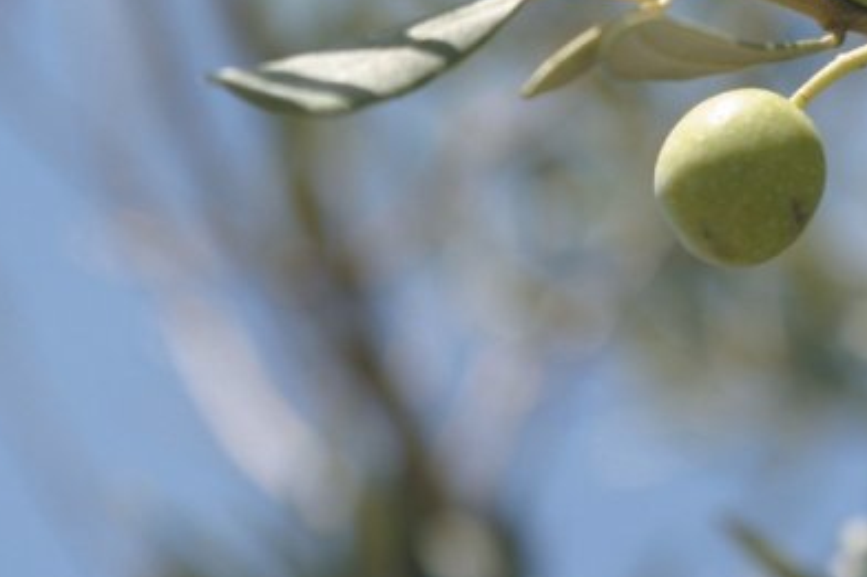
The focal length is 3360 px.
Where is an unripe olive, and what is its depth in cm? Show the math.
Pixel: (742, 175)
Opposite edges: (704, 257), (777, 93)
Apparent size = sqrt((777 - 704)^2 + (257 - 93)^2) = 180 px
Physical size: about 1.8 cm
Distance from the camera = focal length * physical size / apparent size = 3360 * 1.8 / 180 = 33.6 cm
